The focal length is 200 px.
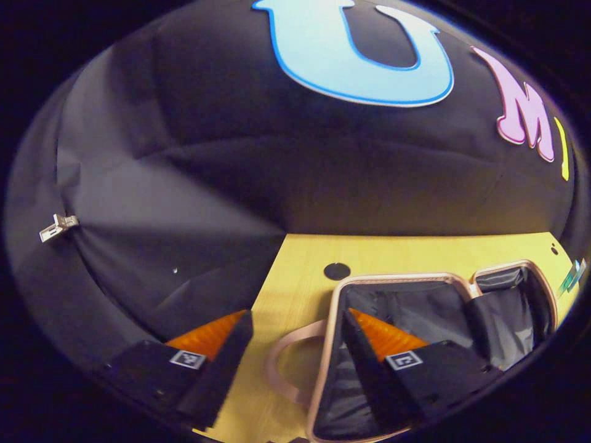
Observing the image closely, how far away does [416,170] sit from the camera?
294mm

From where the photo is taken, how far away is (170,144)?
313 millimetres

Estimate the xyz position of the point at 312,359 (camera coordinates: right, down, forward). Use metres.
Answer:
(0.021, 0.220, 0.217)

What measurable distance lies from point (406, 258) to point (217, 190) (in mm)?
453

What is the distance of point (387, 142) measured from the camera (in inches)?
10.60

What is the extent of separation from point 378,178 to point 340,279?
0.228 m

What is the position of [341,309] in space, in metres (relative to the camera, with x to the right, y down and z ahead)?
(0.064, 0.142, 0.252)

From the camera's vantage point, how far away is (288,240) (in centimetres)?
51.3

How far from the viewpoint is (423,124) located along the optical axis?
0.228 meters

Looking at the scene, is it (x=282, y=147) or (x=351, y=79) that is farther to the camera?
(x=282, y=147)

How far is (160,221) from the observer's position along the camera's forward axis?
358 mm

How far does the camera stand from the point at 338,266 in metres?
0.406

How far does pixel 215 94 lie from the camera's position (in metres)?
0.239

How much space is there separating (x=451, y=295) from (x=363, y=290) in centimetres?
16.8

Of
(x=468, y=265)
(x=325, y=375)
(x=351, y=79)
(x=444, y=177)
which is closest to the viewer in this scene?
(x=325, y=375)

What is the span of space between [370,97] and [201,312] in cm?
60.5

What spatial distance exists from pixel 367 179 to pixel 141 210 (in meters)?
0.455

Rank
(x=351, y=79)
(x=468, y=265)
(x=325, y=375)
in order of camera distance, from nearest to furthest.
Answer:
(x=325, y=375) < (x=351, y=79) < (x=468, y=265)

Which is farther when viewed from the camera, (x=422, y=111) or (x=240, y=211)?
(x=240, y=211)

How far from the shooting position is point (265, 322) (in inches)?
11.54

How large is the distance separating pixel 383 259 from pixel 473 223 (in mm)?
273

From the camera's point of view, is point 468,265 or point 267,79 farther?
point 468,265

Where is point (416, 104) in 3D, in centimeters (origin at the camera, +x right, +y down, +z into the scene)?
(17.4, -19.8, 20.1)
